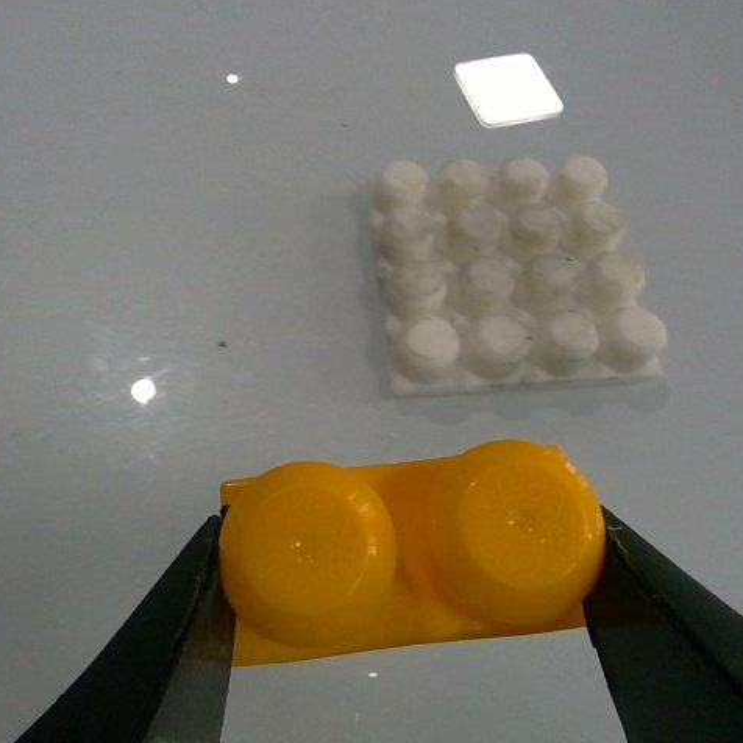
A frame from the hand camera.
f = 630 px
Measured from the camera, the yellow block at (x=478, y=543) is 8.6 centimetres away.
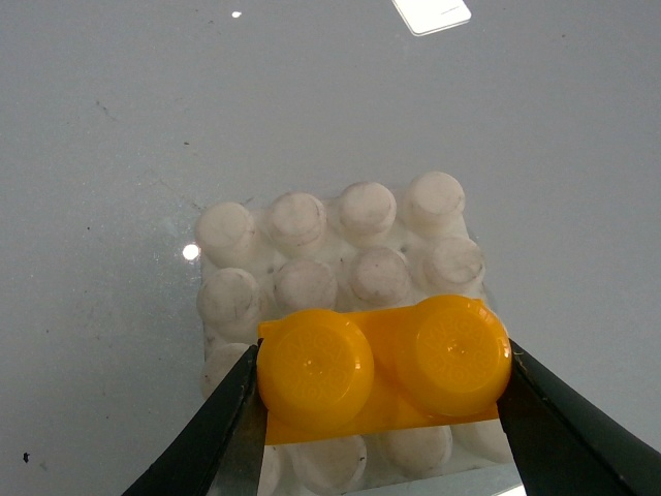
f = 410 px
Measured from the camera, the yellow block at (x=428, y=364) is 8.5 centimetres away.
